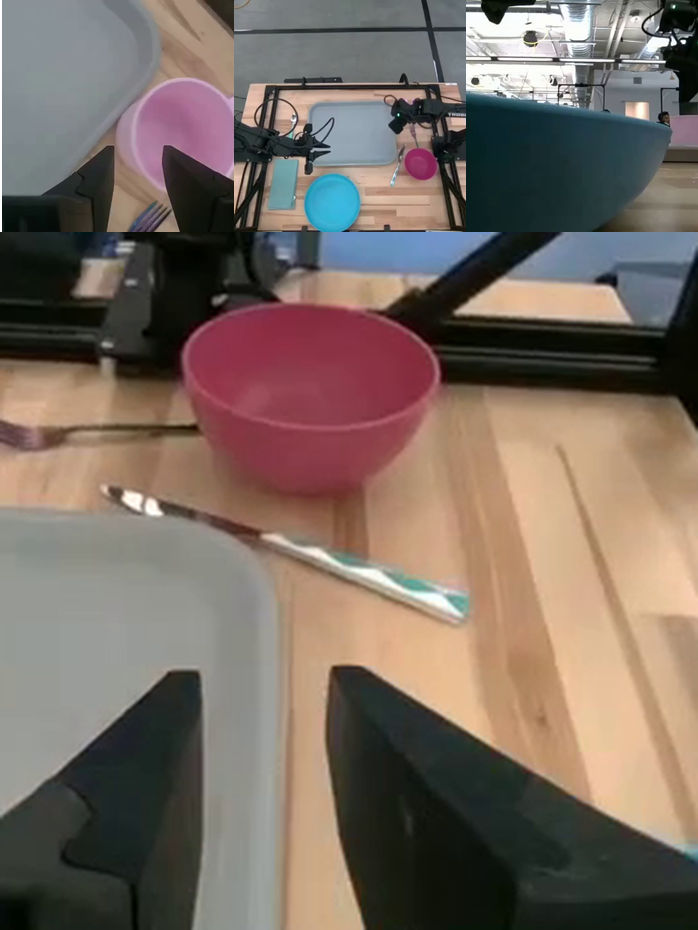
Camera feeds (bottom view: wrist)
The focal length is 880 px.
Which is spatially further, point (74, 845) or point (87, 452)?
point (87, 452)

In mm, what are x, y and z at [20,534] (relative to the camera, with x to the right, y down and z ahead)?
(-187, -26, 473)

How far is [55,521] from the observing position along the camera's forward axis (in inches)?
18.75

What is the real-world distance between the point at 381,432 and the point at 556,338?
0.29 metres

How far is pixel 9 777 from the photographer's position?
0.37 metres

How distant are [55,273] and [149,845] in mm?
345

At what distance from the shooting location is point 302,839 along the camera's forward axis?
372mm

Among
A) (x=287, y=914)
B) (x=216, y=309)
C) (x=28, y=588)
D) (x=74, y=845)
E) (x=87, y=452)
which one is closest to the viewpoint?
(x=74, y=845)

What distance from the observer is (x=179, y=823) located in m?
0.07

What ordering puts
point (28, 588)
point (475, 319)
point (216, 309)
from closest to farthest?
point (28, 588)
point (216, 309)
point (475, 319)

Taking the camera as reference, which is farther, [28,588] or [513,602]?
[513,602]

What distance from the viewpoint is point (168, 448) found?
0.57m

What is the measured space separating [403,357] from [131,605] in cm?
24.1

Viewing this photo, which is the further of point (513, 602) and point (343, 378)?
point (343, 378)

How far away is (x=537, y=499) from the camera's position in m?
0.58

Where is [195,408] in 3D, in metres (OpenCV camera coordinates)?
(-0.090, -0.101, 0.501)

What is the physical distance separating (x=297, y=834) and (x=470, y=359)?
1.383ft

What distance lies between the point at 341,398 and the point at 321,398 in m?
0.01

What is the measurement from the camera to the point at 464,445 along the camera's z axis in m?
0.61

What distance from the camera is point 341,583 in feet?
1.62

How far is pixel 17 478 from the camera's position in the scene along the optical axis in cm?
52.6

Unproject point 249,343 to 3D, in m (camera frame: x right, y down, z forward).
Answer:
(-0.067, -0.158, 0.575)

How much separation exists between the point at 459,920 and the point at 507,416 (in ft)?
1.98
